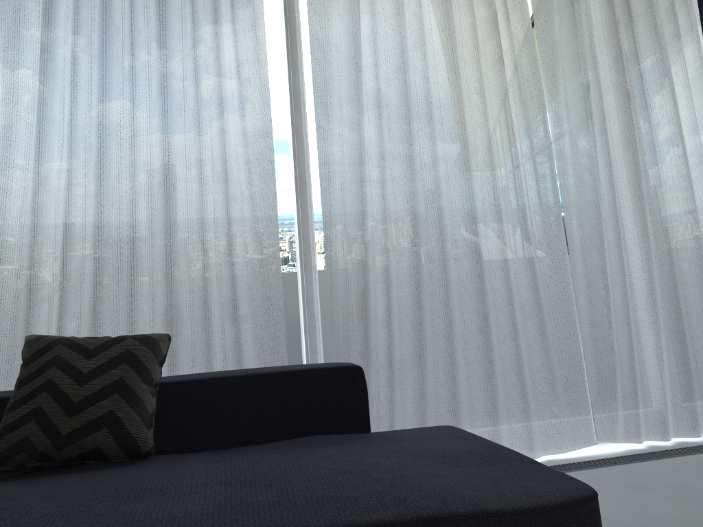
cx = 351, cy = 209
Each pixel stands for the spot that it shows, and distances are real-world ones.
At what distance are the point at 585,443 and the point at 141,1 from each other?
2.73m

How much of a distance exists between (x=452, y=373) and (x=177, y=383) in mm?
1207

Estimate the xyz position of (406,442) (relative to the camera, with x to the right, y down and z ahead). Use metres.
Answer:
(0.14, 0.60, 1.56)

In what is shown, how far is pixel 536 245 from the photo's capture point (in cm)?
276

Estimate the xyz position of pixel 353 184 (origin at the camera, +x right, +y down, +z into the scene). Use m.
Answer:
(0.01, -0.11, 2.60)

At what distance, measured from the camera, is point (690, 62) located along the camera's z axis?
3119mm

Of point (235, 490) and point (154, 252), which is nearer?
point (235, 490)

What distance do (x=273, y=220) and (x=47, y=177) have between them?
912 millimetres

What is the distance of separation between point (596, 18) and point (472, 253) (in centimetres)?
144

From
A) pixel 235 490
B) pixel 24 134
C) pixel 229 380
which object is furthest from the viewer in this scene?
pixel 24 134

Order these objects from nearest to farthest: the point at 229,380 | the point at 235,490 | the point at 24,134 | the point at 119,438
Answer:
the point at 235,490
the point at 119,438
the point at 229,380
the point at 24,134

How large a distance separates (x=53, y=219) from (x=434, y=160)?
5.27 ft

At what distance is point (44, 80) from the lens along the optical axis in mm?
2445

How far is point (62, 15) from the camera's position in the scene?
2591 millimetres

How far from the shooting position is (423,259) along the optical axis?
2.61 m

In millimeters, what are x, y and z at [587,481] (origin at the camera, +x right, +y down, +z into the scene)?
(852, 983, 2192)

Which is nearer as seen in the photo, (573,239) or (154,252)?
(154,252)

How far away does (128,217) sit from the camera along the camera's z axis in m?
2.46

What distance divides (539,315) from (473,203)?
22.1 inches

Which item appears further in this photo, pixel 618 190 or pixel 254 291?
pixel 618 190

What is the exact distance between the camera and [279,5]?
289 centimetres

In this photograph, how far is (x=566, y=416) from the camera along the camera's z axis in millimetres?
2595

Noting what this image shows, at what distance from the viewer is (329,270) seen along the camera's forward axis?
2521 mm
